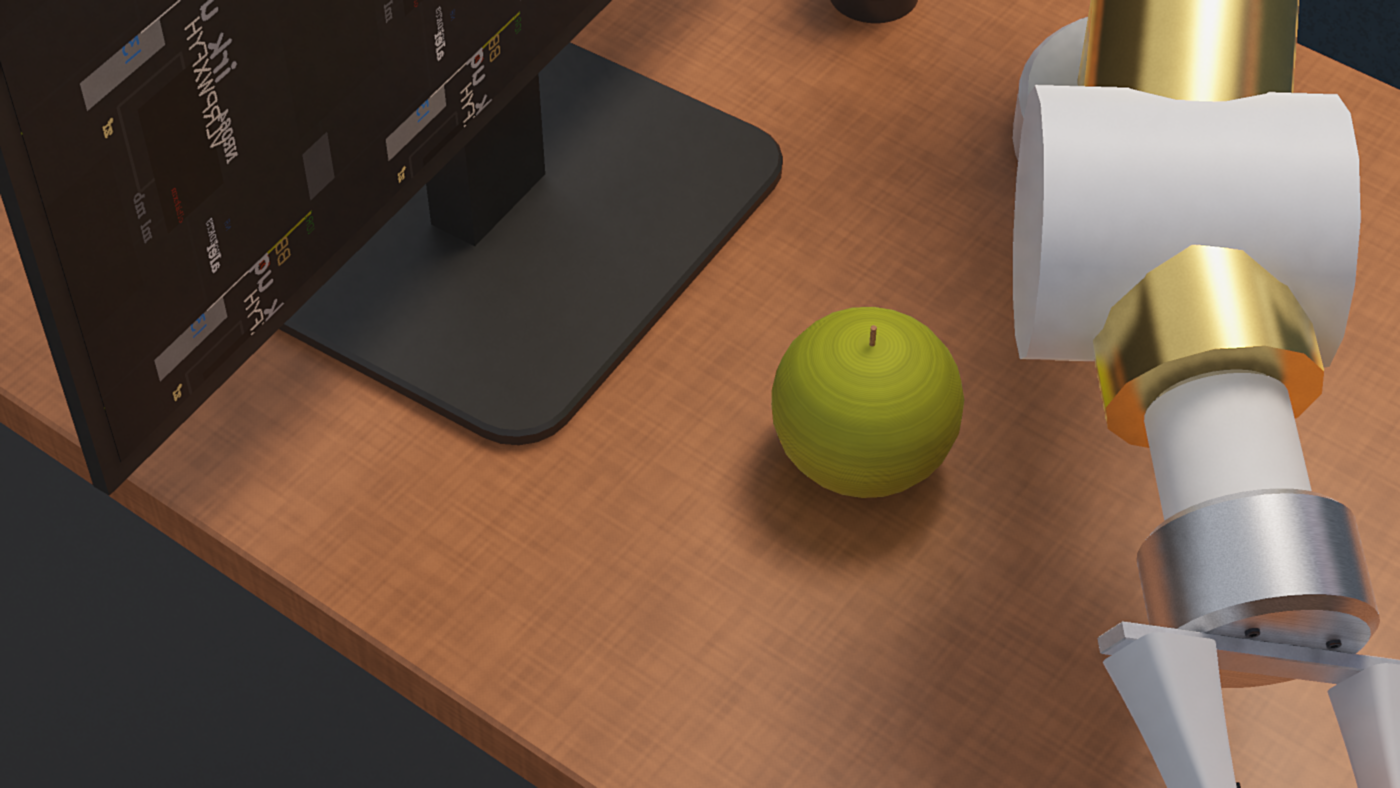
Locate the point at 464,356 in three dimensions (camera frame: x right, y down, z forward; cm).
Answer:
(-10.3, -1.6, 104.4)

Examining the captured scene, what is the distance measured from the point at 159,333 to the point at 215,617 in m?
1.25

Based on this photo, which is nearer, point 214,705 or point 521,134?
point 521,134

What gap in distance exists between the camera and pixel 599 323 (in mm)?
1056

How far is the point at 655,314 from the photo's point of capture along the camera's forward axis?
1.06 m

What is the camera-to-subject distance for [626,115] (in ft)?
3.74

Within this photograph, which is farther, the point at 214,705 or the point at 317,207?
the point at 214,705

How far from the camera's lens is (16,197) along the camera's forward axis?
775 mm

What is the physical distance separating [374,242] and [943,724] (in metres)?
0.35

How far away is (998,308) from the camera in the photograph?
3.529 feet

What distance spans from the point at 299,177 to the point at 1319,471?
44.4 centimetres

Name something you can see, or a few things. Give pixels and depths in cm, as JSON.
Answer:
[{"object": "monitor", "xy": [303, 154], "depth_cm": 91.0}]

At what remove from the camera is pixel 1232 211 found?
0.81 metres

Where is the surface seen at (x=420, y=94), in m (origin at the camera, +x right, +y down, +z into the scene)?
(-0.113, -0.121, 0.966)

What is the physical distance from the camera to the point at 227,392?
1044 mm

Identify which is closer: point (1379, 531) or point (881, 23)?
point (1379, 531)

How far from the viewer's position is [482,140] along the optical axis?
1049mm

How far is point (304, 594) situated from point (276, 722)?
42.66 inches
